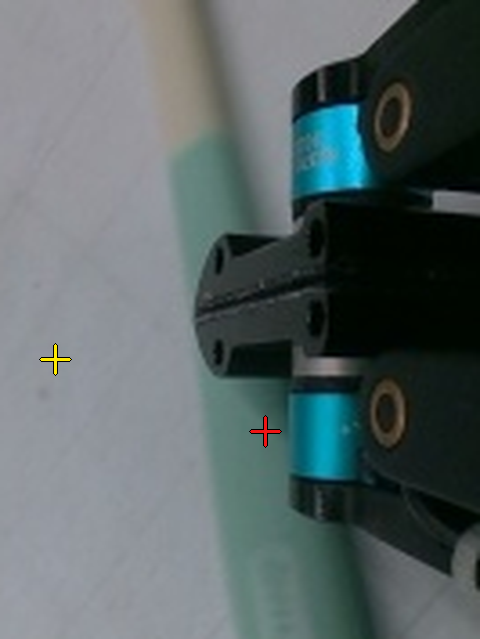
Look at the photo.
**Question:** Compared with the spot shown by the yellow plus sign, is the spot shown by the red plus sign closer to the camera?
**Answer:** yes

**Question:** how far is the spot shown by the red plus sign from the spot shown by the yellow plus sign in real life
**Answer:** about 50 mm

